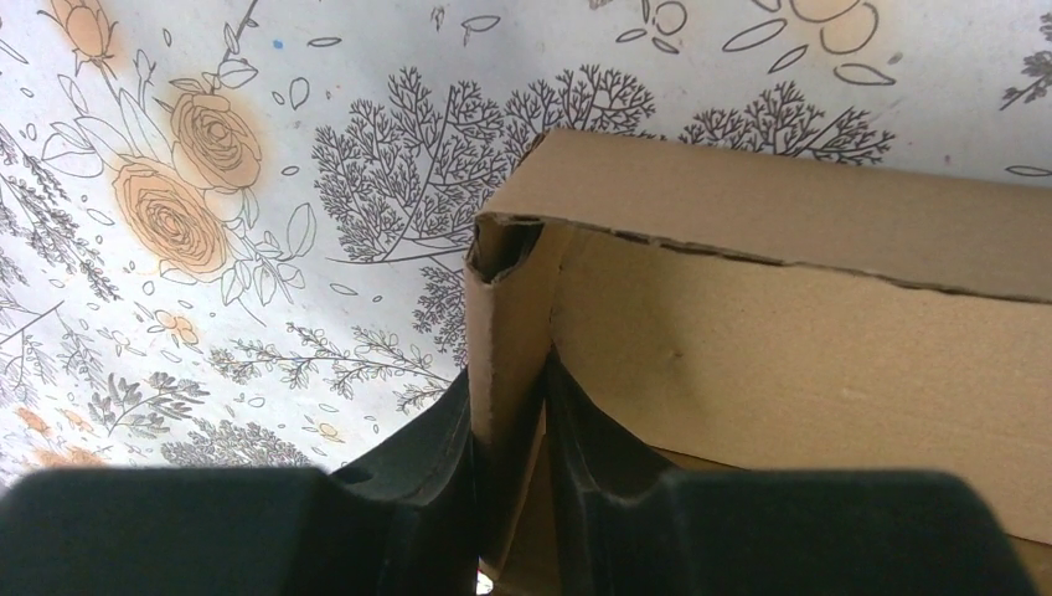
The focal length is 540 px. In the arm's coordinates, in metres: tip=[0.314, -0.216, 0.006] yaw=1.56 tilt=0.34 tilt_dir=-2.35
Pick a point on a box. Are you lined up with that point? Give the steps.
Box: at (790, 307)
Going straight down, the gripper lands at: (524, 360)
Error right in the picture ~ 0.062 m
Error up in the picture ~ 0.034 m
Picture right, in the arm's axes = (cos(yaw), sin(yaw)) = (cos(1.56), sin(1.56)) = (0.011, 1.000)
Picture up, in the arm's axes = (-sin(yaw), cos(yaw)) = (-1.000, 0.011)
Move = error right * picture right + error up * picture up = 0.062 * (0.011, 1.000) + 0.034 * (-1.000, 0.011) = (-0.033, 0.062) m
Target = tip + move = (0.314, -0.216) + (-0.033, 0.062) = (0.281, -0.154) m
Distance to move = sqrt((-0.033)**2 + 0.062**2) = 0.070 m
Lined up (within 0.02 m)? 0.070 >= 0.02, so no
